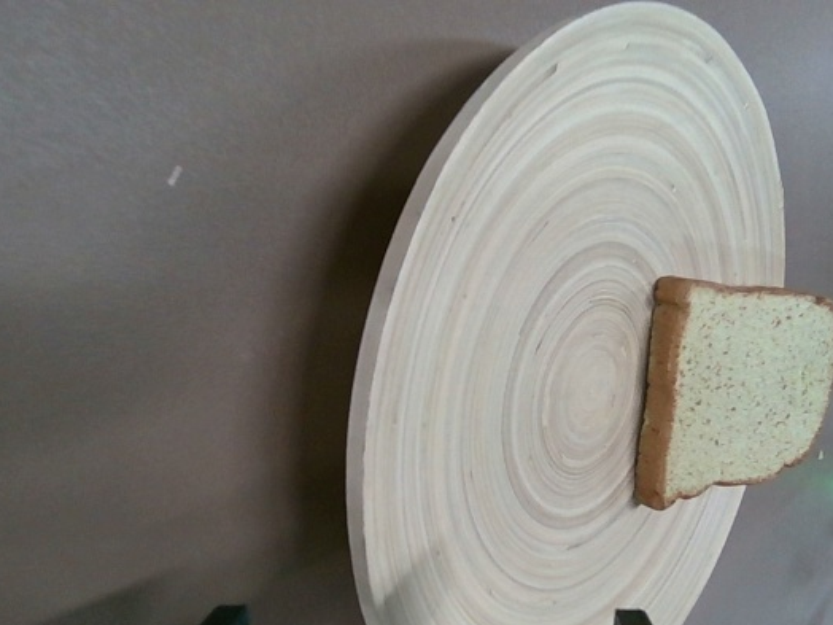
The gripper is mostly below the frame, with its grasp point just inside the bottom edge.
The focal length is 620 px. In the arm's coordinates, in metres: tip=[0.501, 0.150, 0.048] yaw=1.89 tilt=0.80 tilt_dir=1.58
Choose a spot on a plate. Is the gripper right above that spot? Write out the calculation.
Plate: pixel (515, 414)
Going straight down, the gripper lands at: (392, 592)
Gap right in the image: about 0.082 m
Gap up in the image: about 0.026 m
Image right, in the arm's axes = (cos(yaw), sin(yaw)) = (cos(1.89), sin(1.89)) = (-0.314, 0.949)
Image up, in the arm's axes = (-sin(yaw), cos(yaw)) = (-0.949, -0.314)
Move = gap right * image right + gap up * image up = 0.082 * (-0.314, 0.949) + 0.026 * (-0.949, -0.314) = (-0.050, 0.070) m
New position = tip + move = (0.501, 0.150) + (-0.050, 0.070) = (0.451, 0.220) m
Distance to move = sqrt((-0.050)^2 + 0.070^2) = 0.086 m
Lined up (within 0.02 m)? 0.086 >= 0.02, so no
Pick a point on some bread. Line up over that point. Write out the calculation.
Bread: pixel (741, 390)
Going straight down, the gripper lands at: (392, 592)
Gap right in the image: about 0.226 m
Gap up in the image: about 0.006 m
Image right, in the arm's axes = (cos(yaw), sin(yaw)) = (cos(1.89), sin(1.89)) = (-0.314, 0.949)
Image up, in the arm's axes = (-sin(yaw), cos(yaw)) = (-0.949, -0.314)
Move = gap right * image right + gap up * image up = 0.226 * (-0.314, 0.949) + 0.006 * (-0.949, -0.314) = (-0.077, 0.213) m
New position = tip + move = (0.501, 0.150) + (-0.077, 0.213) = (0.424, 0.363) m
Distance to move = sqrt((-0.077)^2 + 0.213^2) = 0.226 m
Lined up before moving (within 0.02 m)? 0.226 >= 0.02, so no
